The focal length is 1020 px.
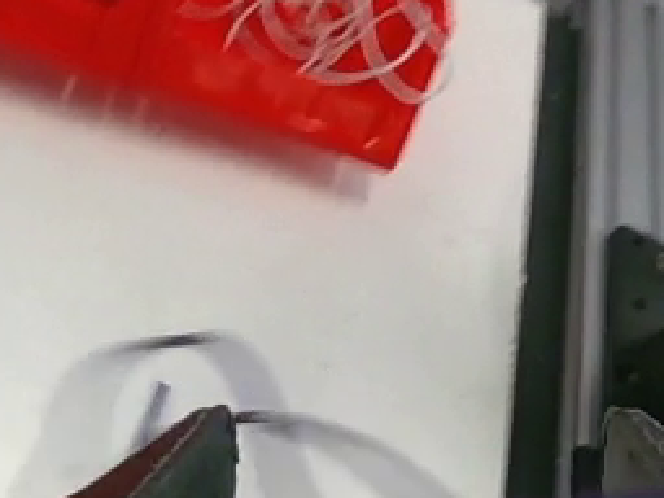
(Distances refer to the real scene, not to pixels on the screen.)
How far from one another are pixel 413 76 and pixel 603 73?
22.2 cm

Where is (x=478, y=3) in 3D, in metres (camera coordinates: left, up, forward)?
(-0.085, 0.141, 0.591)

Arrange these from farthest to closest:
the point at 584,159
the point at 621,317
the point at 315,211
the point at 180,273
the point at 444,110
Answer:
the point at 584,159 → the point at 444,110 → the point at 621,317 → the point at 315,211 → the point at 180,273

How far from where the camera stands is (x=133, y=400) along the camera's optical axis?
0.372m

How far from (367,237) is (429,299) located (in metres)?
0.040

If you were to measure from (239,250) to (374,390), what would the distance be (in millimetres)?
80

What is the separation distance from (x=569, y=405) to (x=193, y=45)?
0.229 meters

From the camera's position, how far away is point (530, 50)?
0.591 meters

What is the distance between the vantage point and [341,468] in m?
0.393

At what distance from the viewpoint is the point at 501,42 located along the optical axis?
580 millimetres

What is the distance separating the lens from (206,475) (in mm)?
131

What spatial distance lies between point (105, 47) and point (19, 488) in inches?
6.69

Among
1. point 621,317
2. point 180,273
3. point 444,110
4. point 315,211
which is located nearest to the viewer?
point 180,273

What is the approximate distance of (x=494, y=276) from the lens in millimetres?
483

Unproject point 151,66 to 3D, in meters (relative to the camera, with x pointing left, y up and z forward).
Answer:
(0.070, 0.071, 0.412)

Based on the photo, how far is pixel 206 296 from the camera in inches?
16.08

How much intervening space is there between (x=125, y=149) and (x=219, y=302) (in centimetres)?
7.6

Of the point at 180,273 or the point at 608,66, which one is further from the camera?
the point at 608,66

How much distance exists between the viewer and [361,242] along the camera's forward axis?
458 millimetres

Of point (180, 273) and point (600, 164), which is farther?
point (600, 164)

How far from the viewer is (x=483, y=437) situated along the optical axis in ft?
1.411

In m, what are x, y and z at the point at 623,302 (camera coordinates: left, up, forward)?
(-0.147, -0.027, 0.500)

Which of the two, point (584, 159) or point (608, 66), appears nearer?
point (584, 159)
